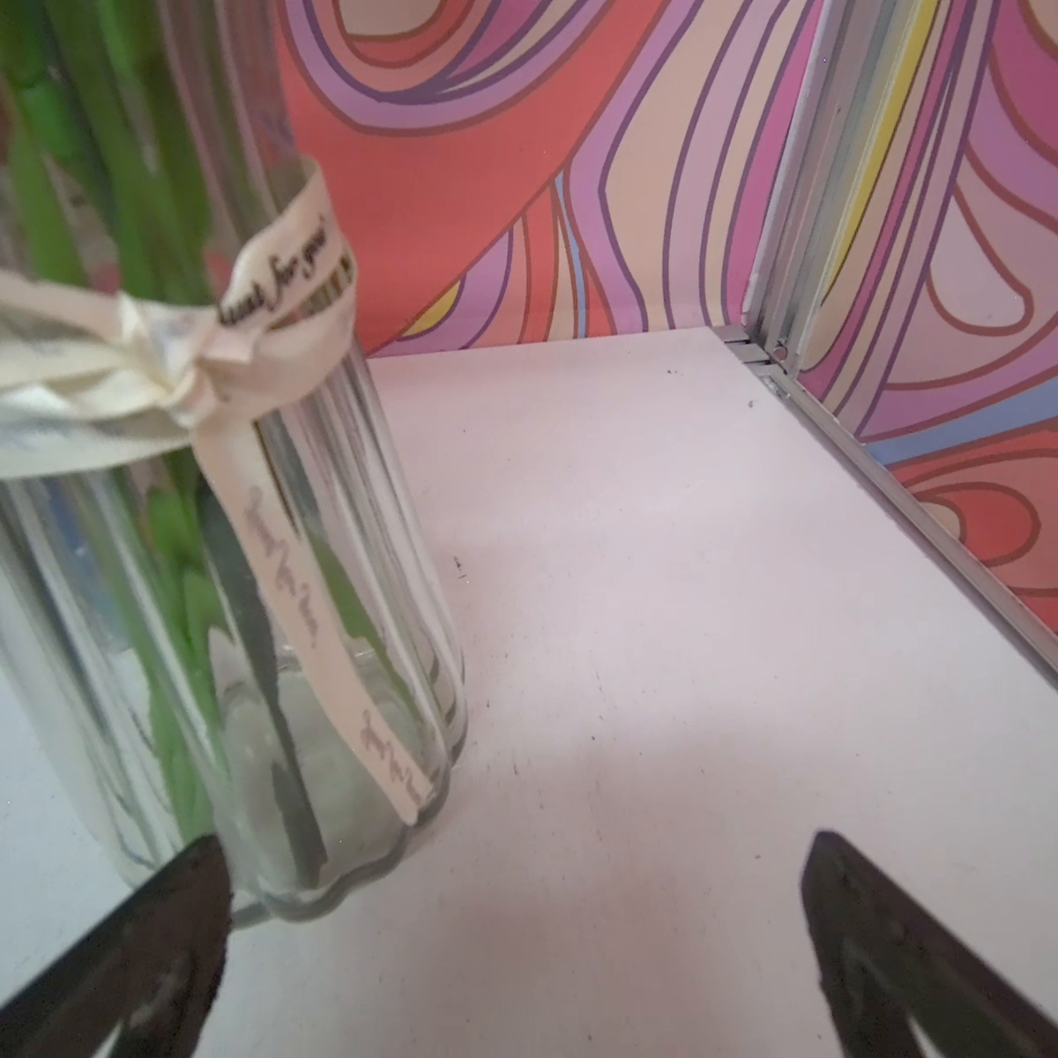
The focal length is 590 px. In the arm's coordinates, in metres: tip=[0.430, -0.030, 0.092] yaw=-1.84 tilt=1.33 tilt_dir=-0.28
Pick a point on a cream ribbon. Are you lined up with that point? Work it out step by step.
Cream ribbon: pixel (291, 550)
Going straight down, the gripper lands at: (516, 1010)
Error right in the image ≈ -0.041 m
Error up in the image ≈ 0.036 m
Image right, in the arm's axes = (cos(yaw), sin(yaw)) = (cos(-1.84), sin(-1.84)) = (-0.266, -0.964)
Image up, in the arm's axes = (-sin(yaw), cos(yaw)) = (0.964, -0.266)
Move = error right · image right + error up · image up = -0.041 · (-0.266, -0.964) + 0.036 · (0.964, -0.266) = (0.046, 0.030) m
Target = tip + move = (0.430, -0.030) + (0.046, 0.030) = (0.476, 0.000) m
Distance to move = √(0.046² + 0.030²) = 0.055 m
Lined up (within 0.02 m)? 0.055 ≥ 0.02, so no
